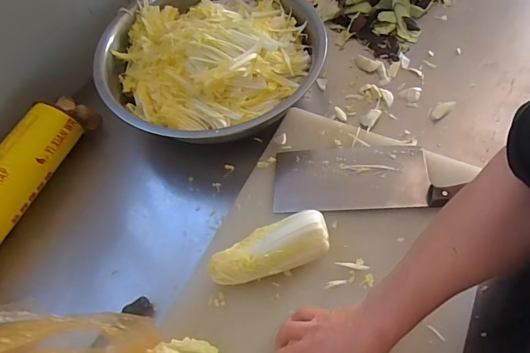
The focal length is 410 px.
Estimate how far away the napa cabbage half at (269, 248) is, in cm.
54.0
